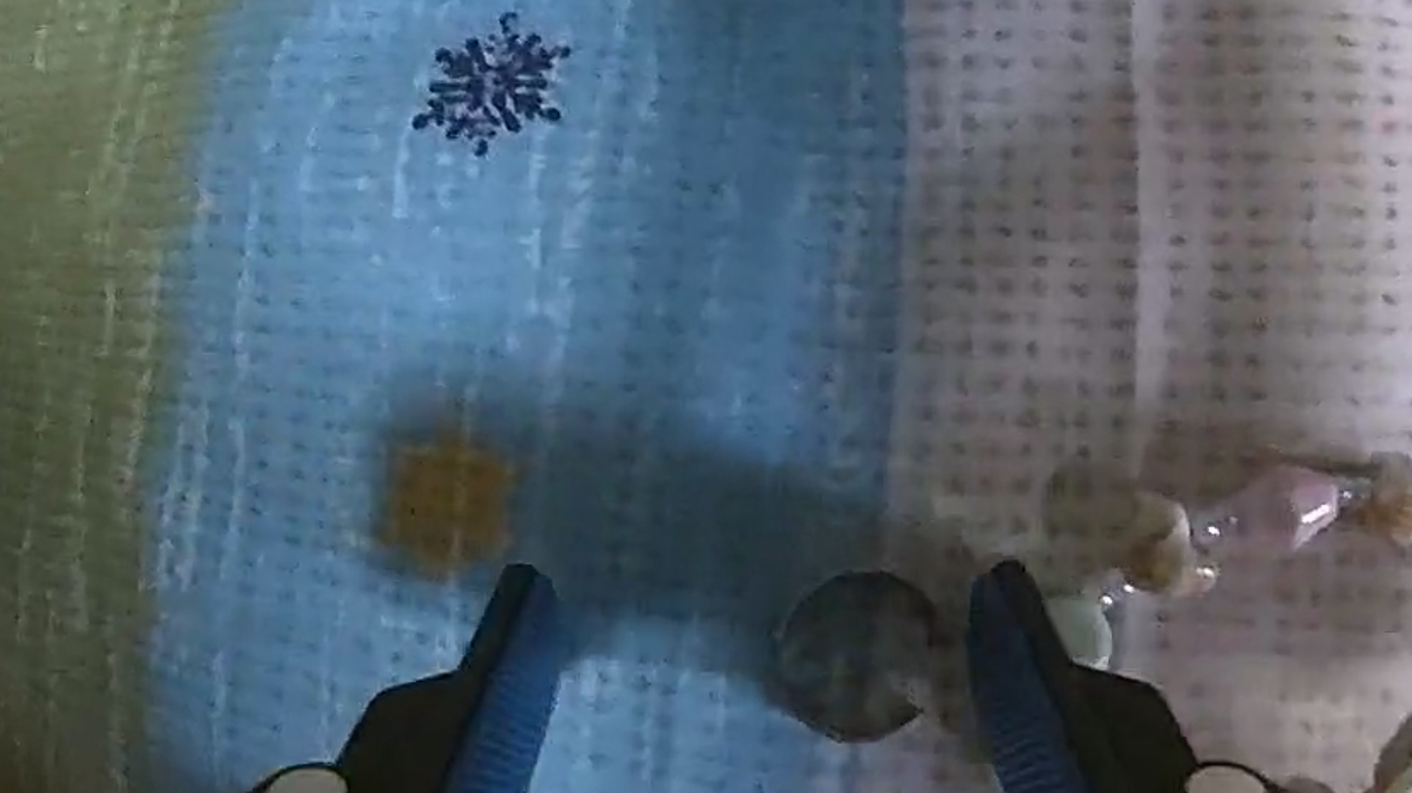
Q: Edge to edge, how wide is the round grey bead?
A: 21 mm
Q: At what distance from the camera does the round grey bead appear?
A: 124 mm
